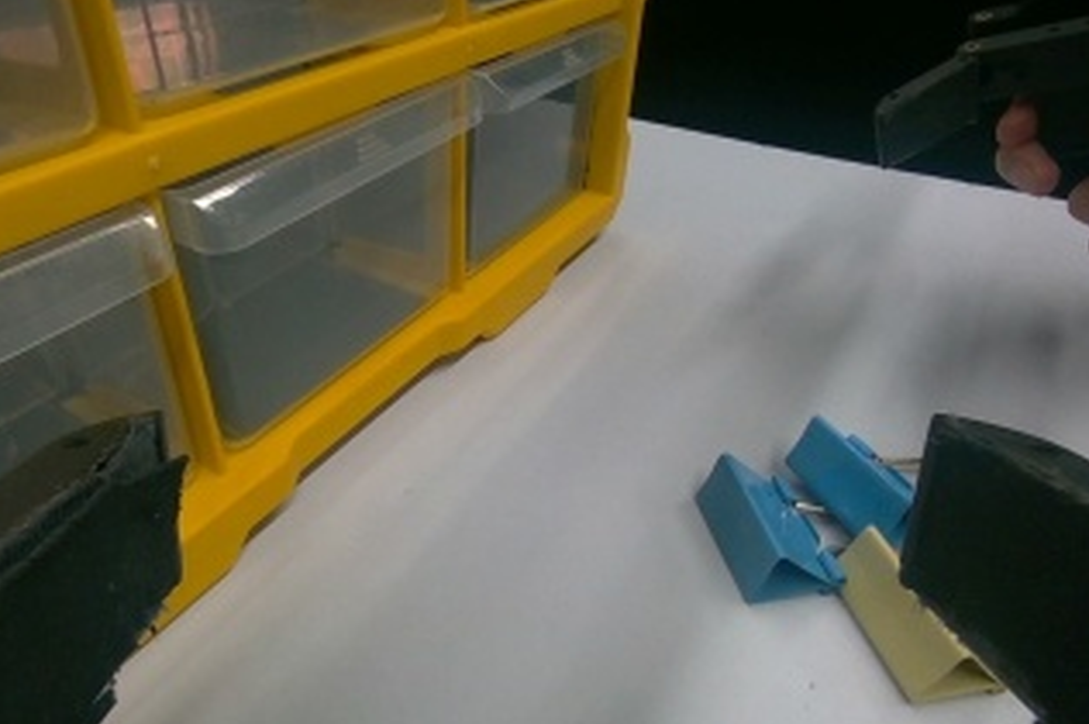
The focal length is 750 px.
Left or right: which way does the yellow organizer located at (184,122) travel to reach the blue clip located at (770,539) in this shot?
right
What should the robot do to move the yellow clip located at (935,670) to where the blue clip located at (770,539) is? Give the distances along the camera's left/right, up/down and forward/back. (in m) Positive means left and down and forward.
+0.032, -0.028, +0.022
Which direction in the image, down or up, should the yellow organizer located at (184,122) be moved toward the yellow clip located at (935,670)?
down
